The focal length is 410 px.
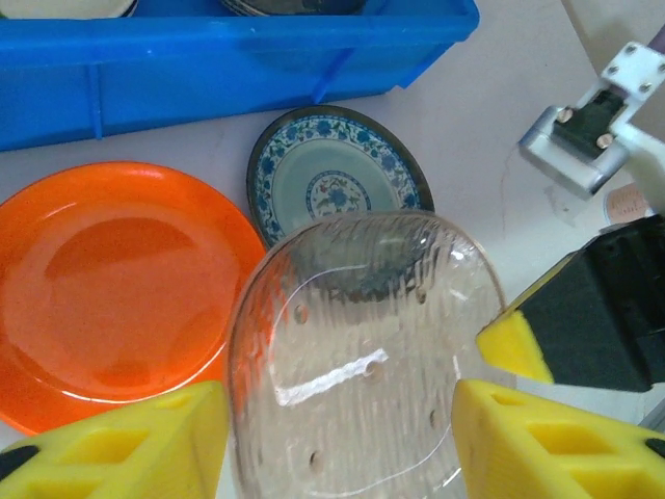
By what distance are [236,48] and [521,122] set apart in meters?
0.359

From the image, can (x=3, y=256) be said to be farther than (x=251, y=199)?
No

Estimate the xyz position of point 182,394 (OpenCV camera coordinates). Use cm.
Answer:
(-3.1, 3.0, 8.3)

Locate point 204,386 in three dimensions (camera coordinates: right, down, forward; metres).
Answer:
(-0.028, 0.029, 0.087)

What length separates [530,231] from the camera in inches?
15.76

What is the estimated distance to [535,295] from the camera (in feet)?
0.579

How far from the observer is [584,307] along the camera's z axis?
0.166 meters

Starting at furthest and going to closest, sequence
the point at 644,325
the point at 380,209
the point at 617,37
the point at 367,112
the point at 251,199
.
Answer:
the point at 617,37
the point at 367,112
the point at 380,209
the point at 251,199
the point at 644,325

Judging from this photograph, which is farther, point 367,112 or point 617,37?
point 617,37

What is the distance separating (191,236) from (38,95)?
100 mm

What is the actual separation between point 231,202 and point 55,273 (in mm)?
100

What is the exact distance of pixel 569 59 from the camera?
0.542 metres

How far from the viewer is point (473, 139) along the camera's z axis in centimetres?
40.1

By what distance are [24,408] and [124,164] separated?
0.129 m

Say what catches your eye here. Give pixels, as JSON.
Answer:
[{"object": "clear ribbed plate", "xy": [364, 353]}]

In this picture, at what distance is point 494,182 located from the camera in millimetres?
396

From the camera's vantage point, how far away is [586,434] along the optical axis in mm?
68

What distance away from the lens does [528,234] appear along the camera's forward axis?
397 mm
